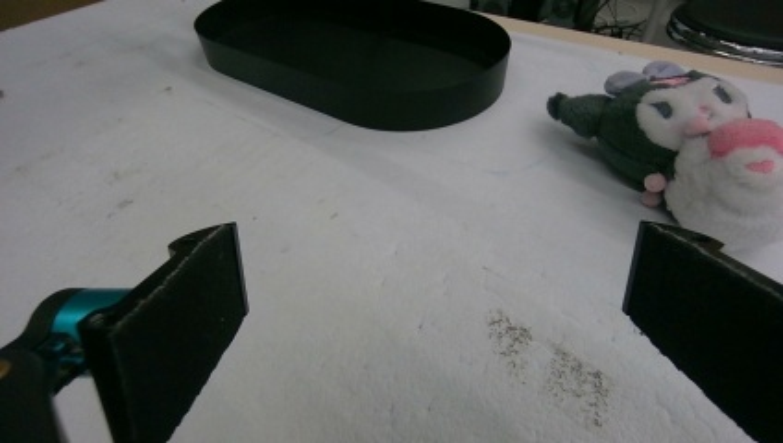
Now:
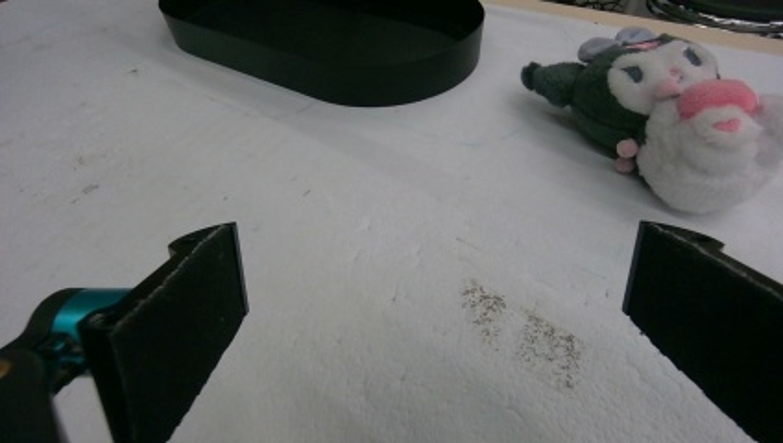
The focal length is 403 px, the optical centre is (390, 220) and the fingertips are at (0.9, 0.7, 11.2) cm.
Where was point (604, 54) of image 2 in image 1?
[632, 88]
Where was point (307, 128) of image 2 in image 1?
[335, 150]
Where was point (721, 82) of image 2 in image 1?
[752, 121]
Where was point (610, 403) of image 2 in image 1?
out of view
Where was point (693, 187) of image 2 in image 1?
[724, 225]
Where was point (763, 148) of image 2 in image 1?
out of view
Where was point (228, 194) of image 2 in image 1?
[257, 214]
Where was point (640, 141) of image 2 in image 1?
[669, 176]
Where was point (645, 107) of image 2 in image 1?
[674, 143]
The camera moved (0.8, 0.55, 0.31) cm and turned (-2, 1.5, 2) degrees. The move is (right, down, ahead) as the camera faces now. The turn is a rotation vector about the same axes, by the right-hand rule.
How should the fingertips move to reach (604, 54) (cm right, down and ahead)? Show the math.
Match in image 1: (632, 88)
Lens distortion: small
Corrected for the turn = (632, 88) rotated by (2, -1.5, -2) degrees = (616, 66)
Parallax in x = 616 - 604 = 12 px
Pixels from centre = 616 - 390 = 226 px
Depth = (focal length × move right - pixels from centre × move ahead) / parallax = (403 × 0.8 - 226 × 0.31) / 12 = (322.4 - 70.06) / 12 = 252.34 / 12 = 21.0 cm
Right of the camera ≈ 11.3 cm
Down from the camera ≈ -8.8 cm
Offset = (right, down, depth) - fingertips = (11.3, -8.8, 21.0) - (0.9, 0.7, 11.2) = (10.4, -9.5, 9.8) cm
Between the fingers? no
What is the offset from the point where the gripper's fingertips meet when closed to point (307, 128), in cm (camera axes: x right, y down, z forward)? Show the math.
Match in image 1: (335, 150)
Lens distortion: small
Corrected for the turn = (335, 150) rotated by (2, -1.5, -2) degrees = (321, 137)
Parallax in x = 321 - 307 = 14 px
Pixels from centre = 321 - 390 = -69 px
Depth = (focal length × move right - pixels from centre × move ahead) / parallax = (403 × 0.8 - (-69) × 0.31) / 14 = (322.4 - (-21.39)) / 14 = 343.79 / 14 = 24.6 cm
Right of the camera = (x - centre x) × depth / focal length = (307 - 390) × 24.6 / 403 = -5.1 cm
Down from the camera = (y - centre y) × depth / focal length = (128 - 220) × 24.6 / 403 = -5.6 cm
Offset = (right, down, depth) - fingertips = (-5.1, -5.6, 24.6) - (0.9, 0.7, 11.2) = (-6.0, -6.3, 13.4) cm
Between the fingers? no
